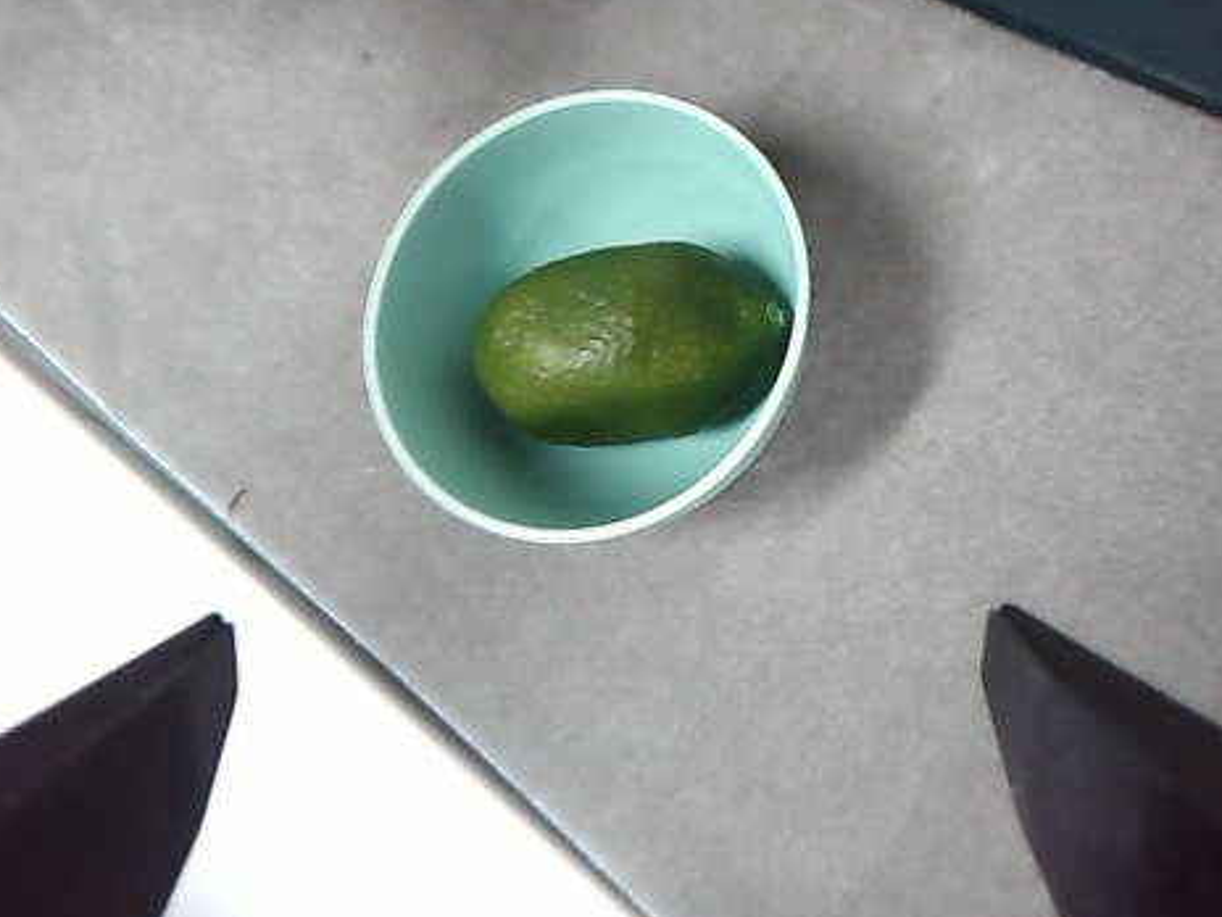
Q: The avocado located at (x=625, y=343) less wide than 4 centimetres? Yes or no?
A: No
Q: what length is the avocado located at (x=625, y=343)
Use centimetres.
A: I make the avocado located at (x=625, y=343) about 8.4 centimetres.
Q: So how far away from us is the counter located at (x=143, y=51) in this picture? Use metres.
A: About 0.454 metres.
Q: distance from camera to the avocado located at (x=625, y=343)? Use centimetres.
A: Estimated at 29.5 centimetres.
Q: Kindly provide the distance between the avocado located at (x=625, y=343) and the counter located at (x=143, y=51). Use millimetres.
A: Around 267 millimetres, point to point.
